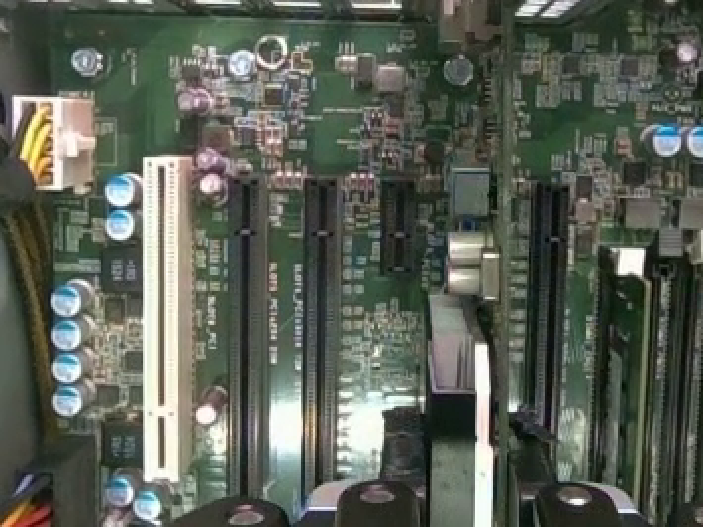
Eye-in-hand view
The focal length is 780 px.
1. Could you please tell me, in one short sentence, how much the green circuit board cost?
I can't tell what the circuit board cost from this photo.
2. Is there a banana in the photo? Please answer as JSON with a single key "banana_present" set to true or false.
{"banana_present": false}
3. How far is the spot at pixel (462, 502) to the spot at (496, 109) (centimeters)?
11.0
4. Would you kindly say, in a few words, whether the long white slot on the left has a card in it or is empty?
It is empty.
